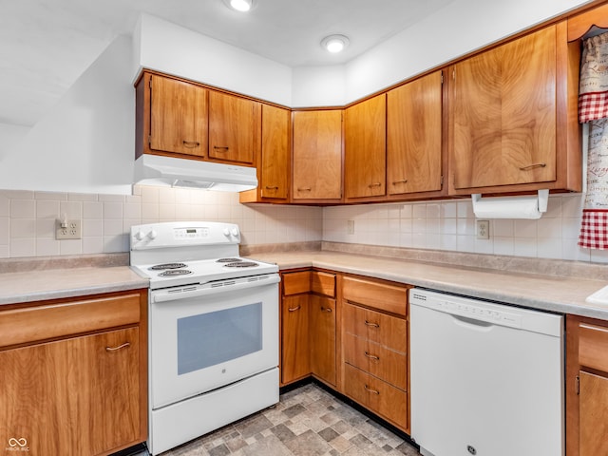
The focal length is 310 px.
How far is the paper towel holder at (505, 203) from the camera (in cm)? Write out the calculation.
Opposite edges: (472, 208), (548, 203)
Actual size ≈ 35.3 cm
Apparent size = √((548 − 472)² + (208 − 203)²) = 76 px
Depth = focal length × actual size ÷ apparent size = 310 × 35.3 ÷ 76 = 144.0 cm
